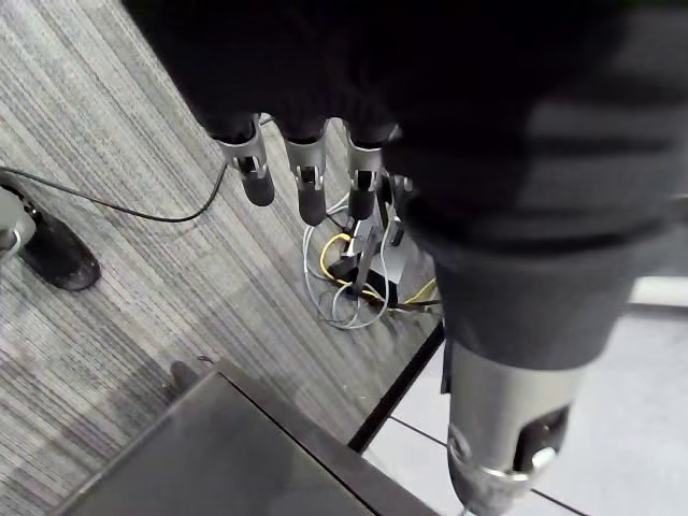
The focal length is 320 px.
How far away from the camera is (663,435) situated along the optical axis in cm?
47.4

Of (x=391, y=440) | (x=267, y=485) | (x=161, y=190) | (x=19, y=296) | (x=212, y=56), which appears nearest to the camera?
(x=212, y=56)

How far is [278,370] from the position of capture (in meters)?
0.654

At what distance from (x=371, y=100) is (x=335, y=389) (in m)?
0.736

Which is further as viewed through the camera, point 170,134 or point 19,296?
point 170,134

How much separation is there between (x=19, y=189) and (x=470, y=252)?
2.100 feet

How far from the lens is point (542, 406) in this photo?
0.064 m

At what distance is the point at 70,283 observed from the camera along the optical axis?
18.31 inches

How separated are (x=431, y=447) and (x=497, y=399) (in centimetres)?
70.2

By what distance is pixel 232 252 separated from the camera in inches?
23.83

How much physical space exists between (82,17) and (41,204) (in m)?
0.296

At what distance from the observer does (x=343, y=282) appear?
0.711 meters

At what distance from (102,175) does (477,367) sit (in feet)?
2.055

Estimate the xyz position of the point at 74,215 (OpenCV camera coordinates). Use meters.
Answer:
(-0.417, -0.081, 0.483)

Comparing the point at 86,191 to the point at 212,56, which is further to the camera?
the point at 86,191

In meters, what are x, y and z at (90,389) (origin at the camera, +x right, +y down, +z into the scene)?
(-0.392, 0.178, 0.482)

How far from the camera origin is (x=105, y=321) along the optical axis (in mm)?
495

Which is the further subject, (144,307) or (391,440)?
(391,440)

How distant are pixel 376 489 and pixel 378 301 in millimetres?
629

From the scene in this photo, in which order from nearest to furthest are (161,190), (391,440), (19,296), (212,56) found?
(212,56) < (19,296) < (161,190) < (391,440)

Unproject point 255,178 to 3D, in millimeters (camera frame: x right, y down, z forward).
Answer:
(-46, -42, 149)

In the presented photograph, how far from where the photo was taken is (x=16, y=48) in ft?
1.460

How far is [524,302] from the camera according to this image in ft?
0.172
